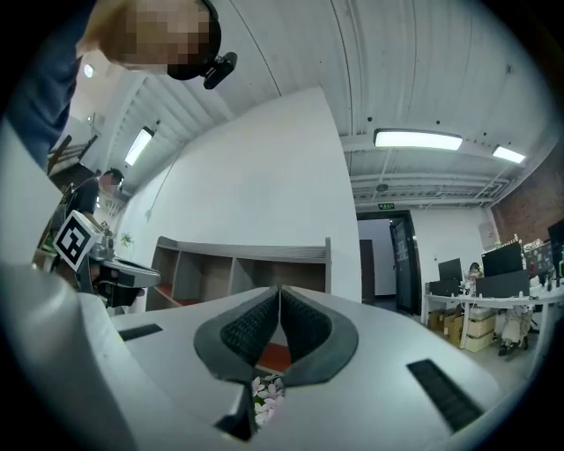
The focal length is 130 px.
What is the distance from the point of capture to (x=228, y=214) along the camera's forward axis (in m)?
0.632

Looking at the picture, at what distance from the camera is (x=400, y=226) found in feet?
8.739

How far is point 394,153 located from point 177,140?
3.313 meters

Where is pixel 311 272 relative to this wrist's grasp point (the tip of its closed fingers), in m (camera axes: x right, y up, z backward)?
(0.099, -0.101, -0.291)

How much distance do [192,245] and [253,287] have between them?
1.439 ft

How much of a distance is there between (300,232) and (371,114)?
1749 mm

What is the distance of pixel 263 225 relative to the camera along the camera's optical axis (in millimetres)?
531

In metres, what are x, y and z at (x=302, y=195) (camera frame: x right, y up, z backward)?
(0.082, 0.113, -0.521)

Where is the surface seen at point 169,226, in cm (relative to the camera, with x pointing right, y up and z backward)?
(-86.3, -2.6, -84.4)

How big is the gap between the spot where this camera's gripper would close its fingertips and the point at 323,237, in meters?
0.355

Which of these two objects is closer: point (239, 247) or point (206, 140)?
point (239, 247)

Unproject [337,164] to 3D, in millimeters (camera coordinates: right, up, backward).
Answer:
(238, 253, -518)

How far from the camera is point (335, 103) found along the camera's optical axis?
1112 mm

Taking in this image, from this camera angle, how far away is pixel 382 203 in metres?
2.193

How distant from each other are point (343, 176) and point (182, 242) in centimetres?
90.5

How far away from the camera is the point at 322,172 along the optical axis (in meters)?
0.531

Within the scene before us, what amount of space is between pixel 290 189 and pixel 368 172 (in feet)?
7.059

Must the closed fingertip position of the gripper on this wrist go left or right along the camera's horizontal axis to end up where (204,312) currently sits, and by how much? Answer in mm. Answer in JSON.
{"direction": "left", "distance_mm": 38}

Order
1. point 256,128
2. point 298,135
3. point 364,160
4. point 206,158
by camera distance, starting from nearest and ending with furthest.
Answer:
point 298,135, point 256,128, point 206,158, point 364,160

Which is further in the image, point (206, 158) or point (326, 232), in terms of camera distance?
point (206, 158)

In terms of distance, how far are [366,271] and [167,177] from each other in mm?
4851

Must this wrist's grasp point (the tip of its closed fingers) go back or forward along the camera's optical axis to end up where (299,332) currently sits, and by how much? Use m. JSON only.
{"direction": "back", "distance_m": 0.026}

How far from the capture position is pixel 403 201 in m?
2.330

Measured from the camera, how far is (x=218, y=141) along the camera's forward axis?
42.29 inches

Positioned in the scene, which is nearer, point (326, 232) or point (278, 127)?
point (326, 232)

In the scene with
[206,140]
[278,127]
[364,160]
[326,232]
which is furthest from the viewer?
[364,160]

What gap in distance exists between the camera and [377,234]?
11.384 ft
